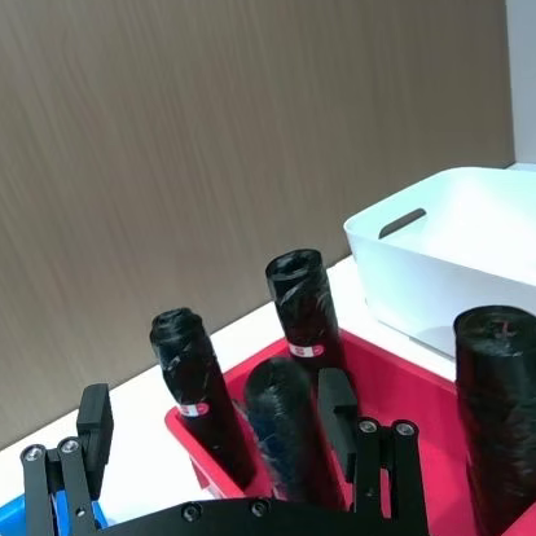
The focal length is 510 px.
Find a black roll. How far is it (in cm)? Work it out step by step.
Location: (181, 343)
Edges: (179, 408), (226, 391)
Span in pixels = √((226 − 179)² + (408 − 391)²) = 50 px
Actual span ≈ 3.8 cm
Depth = focal length × actual span / span in pixels = 510 × 3.8 / 50 = 38.8 cm
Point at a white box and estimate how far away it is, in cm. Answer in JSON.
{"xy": [515, 238], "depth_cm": 57.5}
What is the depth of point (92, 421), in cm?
16.5
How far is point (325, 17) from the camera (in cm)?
63.3
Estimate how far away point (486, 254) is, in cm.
60.6
